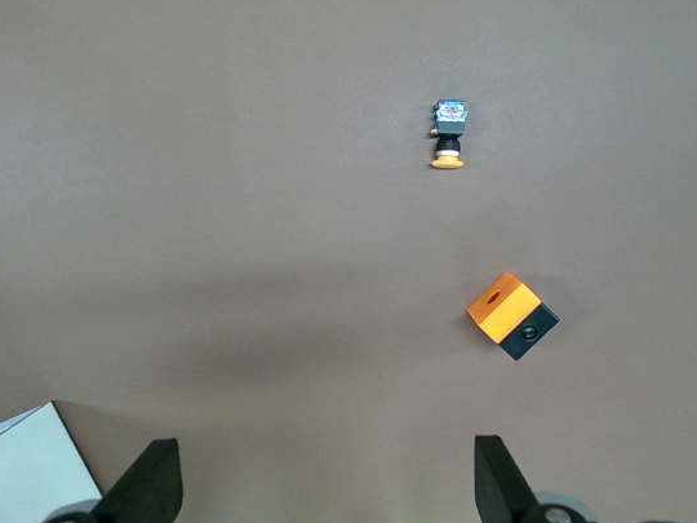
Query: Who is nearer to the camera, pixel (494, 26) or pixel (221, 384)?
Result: pixel (494, 26)
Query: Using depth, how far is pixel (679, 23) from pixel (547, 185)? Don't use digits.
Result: twenty-four centimetres
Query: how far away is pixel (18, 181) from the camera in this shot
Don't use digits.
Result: sixty-five centimetres
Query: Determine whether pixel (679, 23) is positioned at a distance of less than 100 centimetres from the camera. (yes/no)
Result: yes
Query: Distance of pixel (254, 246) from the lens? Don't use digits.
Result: sixty-five centimetres
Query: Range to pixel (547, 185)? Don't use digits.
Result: sixty-two centimetres
